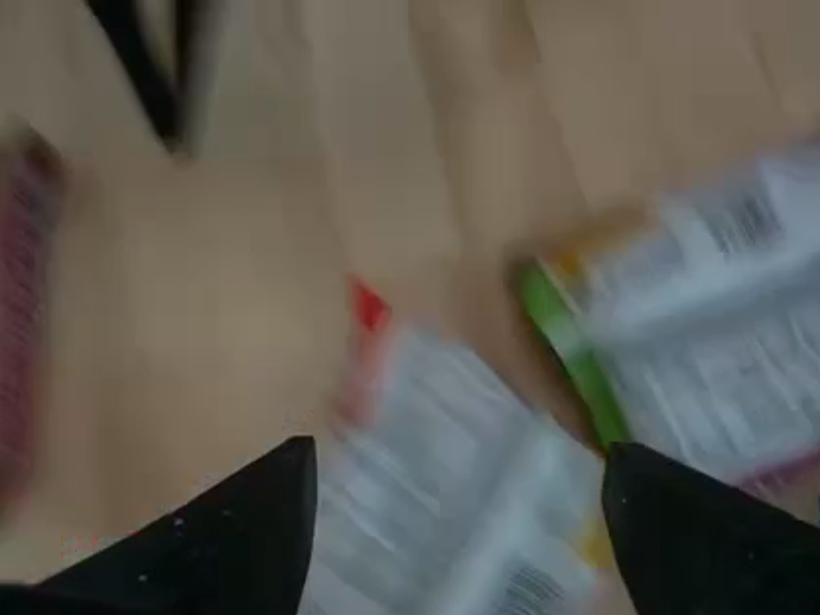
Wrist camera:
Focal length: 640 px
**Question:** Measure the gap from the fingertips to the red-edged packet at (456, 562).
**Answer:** 4.4 inches

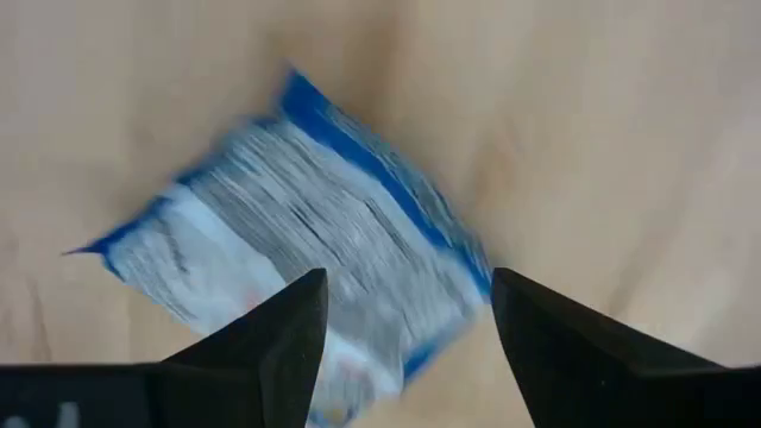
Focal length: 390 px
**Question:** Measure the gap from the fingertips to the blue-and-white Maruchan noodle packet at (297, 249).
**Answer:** 2.5 inches

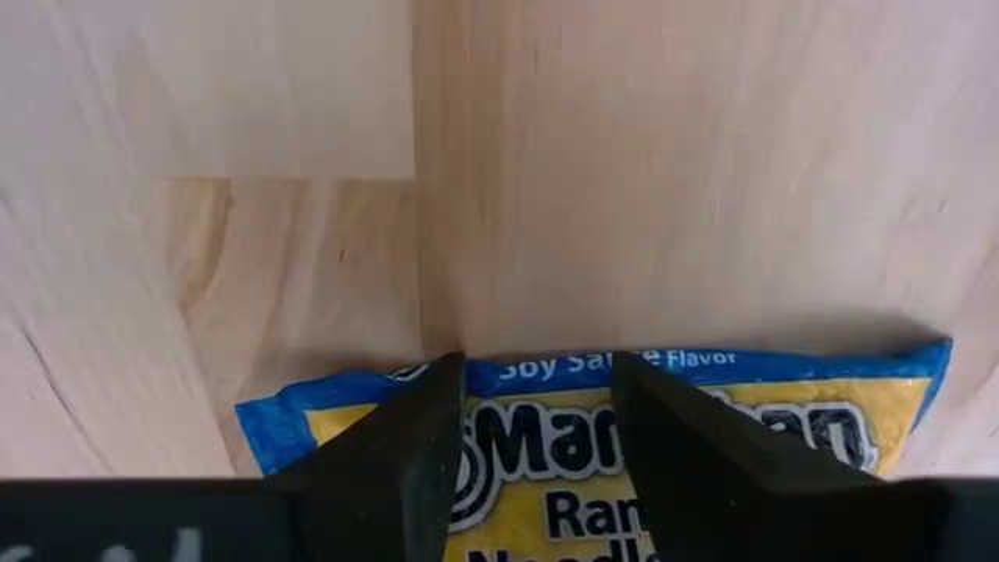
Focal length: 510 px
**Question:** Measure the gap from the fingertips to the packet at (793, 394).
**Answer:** 1.9 inches

